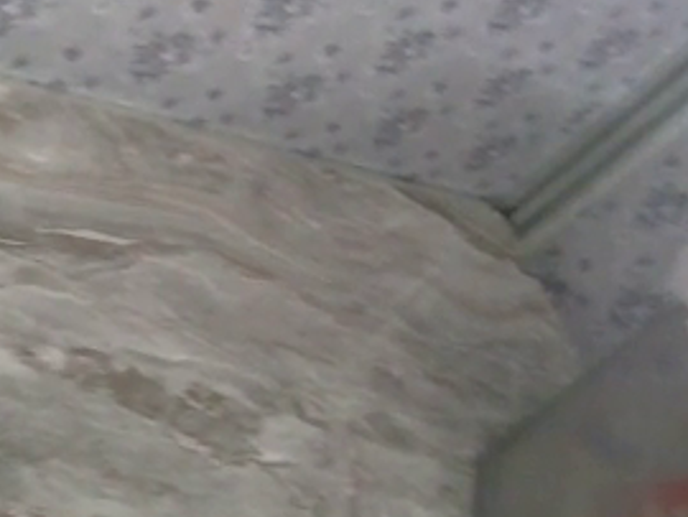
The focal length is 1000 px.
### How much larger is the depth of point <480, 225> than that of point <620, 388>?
Approx. 277 mm

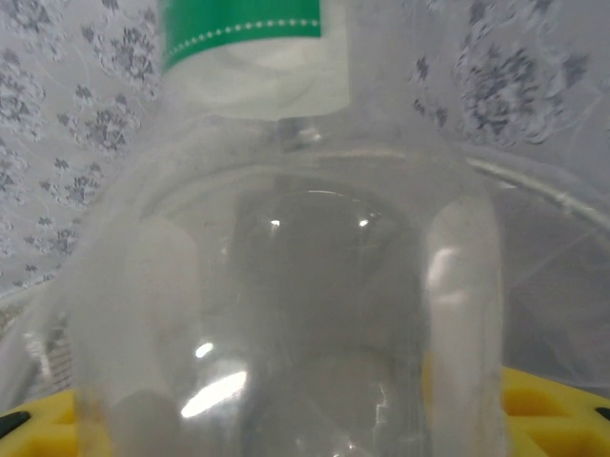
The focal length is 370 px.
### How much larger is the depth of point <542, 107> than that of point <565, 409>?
Approx. 98 mm

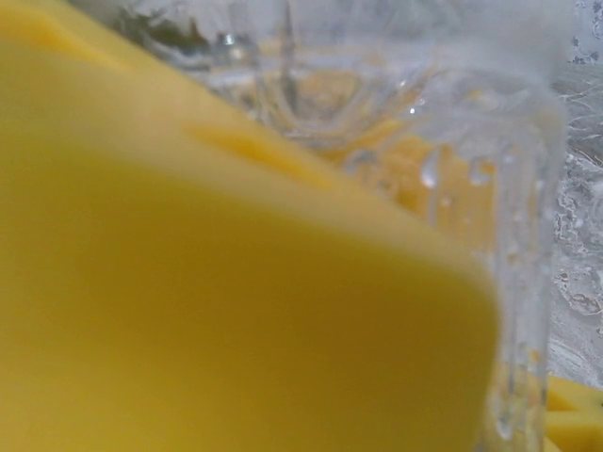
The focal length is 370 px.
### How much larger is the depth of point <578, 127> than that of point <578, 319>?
Approx. 116 mm

